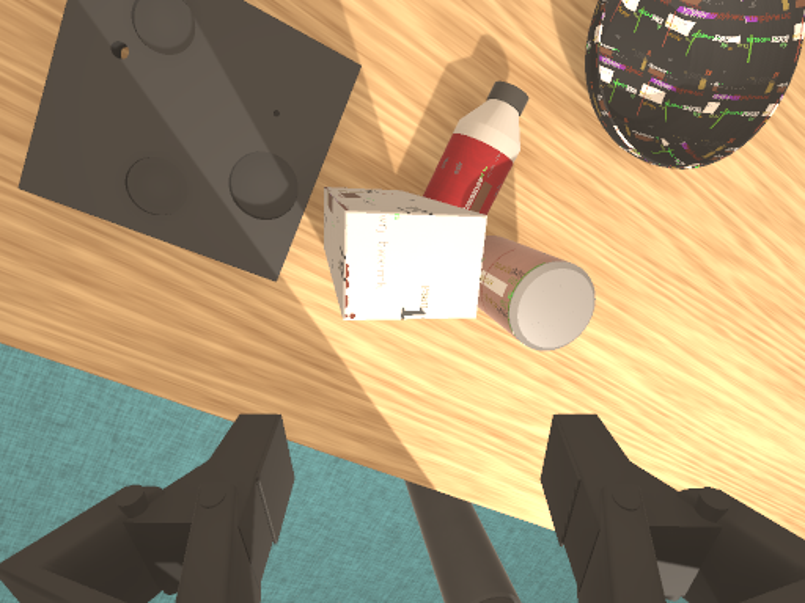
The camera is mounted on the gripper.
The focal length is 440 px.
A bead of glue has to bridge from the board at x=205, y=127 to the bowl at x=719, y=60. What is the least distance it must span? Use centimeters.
17 cm

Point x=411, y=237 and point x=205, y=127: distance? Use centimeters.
21 cm

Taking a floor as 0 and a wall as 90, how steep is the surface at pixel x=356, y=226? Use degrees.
0 deg

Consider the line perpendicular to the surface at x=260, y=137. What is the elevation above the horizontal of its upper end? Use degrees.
90 deg

